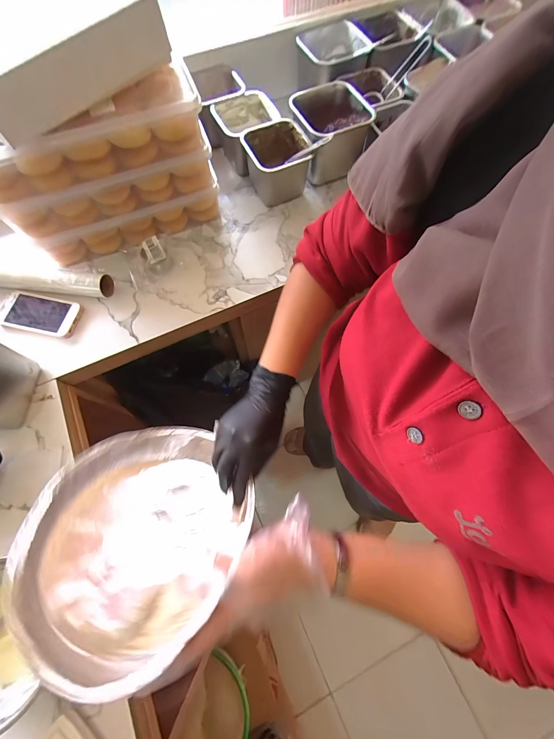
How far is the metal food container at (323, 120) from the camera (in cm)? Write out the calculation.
Edges: (319, 85), (344, 177)
Real size ~ 19.5 cm
Apparent size = sqrt((344 - 319)**2 + (177 - 85)**2) = 95 px
Focal length ~ 280 px
Depth = focal length * real size / apparent size = 280 * 19.5 / 95 = 57.5 cm
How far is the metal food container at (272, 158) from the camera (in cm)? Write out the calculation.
Edges: (265, 125), (291, 200)
Real size ~ 16.3 cm
Apparent size = sqrt((291 - 265)**2 + (200 - 125)**2) = 79 px
Depth = focal length * real size / apparent size = 280 * 16.3 / 79 = 57.8 cm
